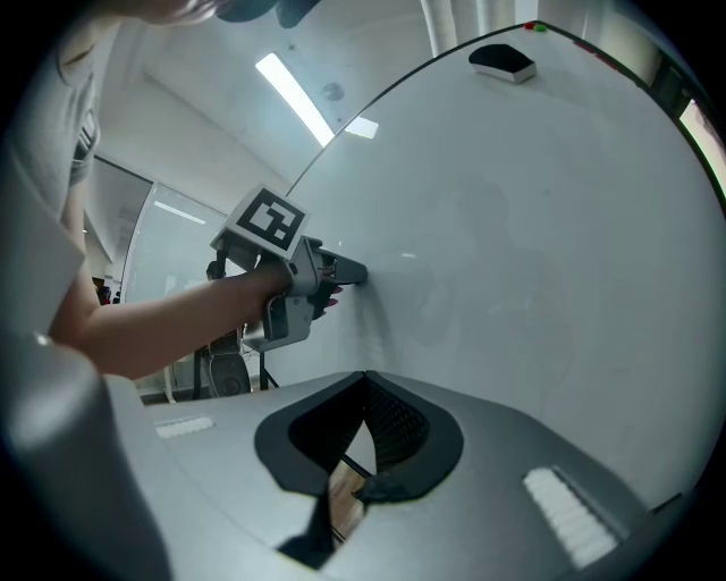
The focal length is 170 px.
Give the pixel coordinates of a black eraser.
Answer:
(503,61)

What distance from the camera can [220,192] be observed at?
180.4 centimetres

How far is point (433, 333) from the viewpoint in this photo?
0.599 feet

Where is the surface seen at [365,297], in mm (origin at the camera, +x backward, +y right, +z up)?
(-269, 1, -16)

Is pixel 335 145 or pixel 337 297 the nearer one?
pixel 337 297

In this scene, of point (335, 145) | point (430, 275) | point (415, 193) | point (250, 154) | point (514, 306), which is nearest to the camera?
point (514, 306)

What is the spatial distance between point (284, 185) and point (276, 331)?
11.548ft

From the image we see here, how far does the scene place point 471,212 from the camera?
165 millimetres

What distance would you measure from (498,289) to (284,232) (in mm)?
206

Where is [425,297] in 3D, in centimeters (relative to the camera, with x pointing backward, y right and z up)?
(-19.6, 7.2, -1.2)

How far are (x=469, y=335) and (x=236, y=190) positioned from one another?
123.05 inches

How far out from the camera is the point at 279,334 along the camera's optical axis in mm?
155

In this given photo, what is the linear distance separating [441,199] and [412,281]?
11.3 centimetres

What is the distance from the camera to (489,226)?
0.150 metres

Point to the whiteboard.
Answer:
[543, 227]

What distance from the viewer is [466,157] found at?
16.9 cm

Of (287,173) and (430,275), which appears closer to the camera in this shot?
(430,275)

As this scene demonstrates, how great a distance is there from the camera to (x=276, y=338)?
0.153 meters

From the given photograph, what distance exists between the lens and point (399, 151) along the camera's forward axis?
0.835 ft
